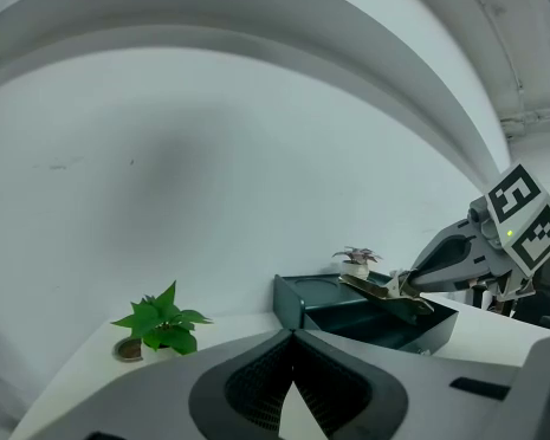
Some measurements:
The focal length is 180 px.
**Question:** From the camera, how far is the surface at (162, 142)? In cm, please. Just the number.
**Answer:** 29.8

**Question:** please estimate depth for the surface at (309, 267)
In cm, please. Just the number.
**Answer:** 38.0

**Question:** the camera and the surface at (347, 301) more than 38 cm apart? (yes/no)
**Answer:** No.

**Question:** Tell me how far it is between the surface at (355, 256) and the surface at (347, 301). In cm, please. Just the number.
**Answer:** 9.9

